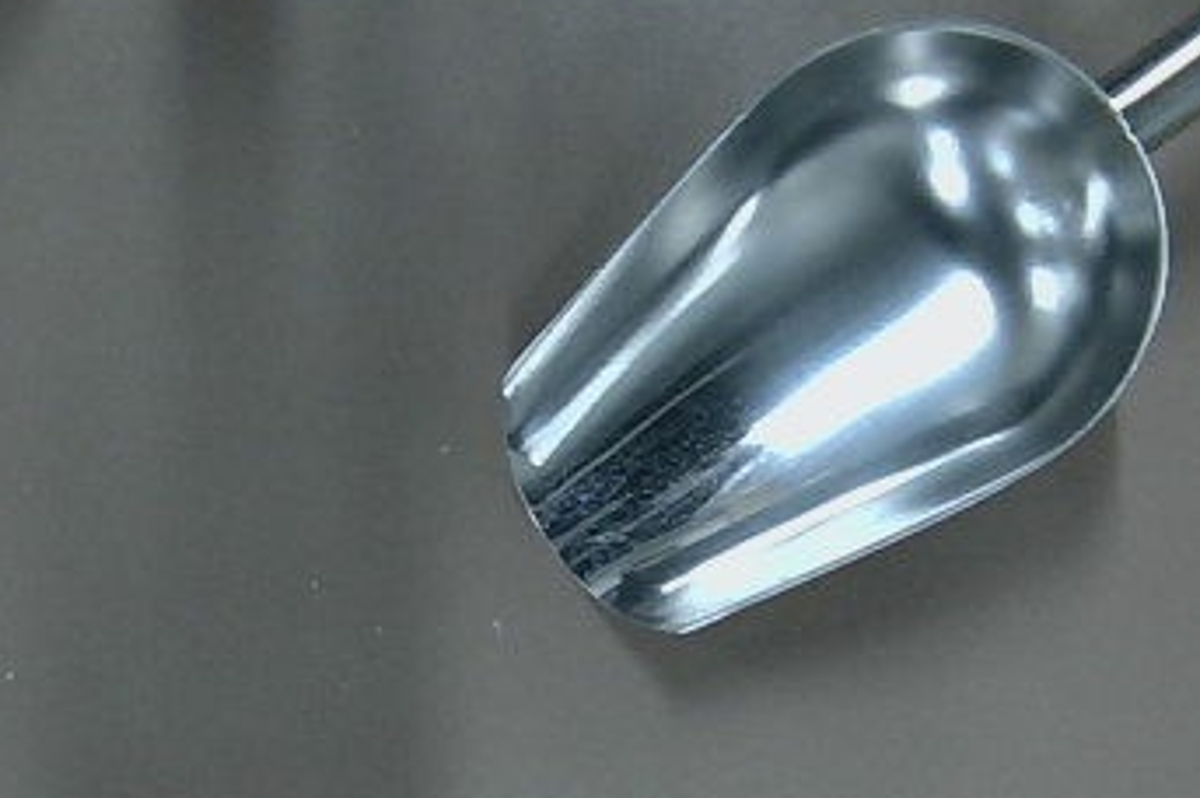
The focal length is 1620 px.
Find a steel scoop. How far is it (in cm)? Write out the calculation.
Position in the image: (893, 295)
Edge pixels: (883, 31), (1158, 306)
Size in pixels = sqrt((1158 - 883)^2 + (306 - 31)^2) = 389 px
True size: about 7.9 cm
Depth = focal length * true size / size in pixels = 1620 * 7.9 / 389 = 32.9 cm
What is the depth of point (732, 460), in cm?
34.9
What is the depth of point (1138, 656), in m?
0.363
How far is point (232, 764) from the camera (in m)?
0.373
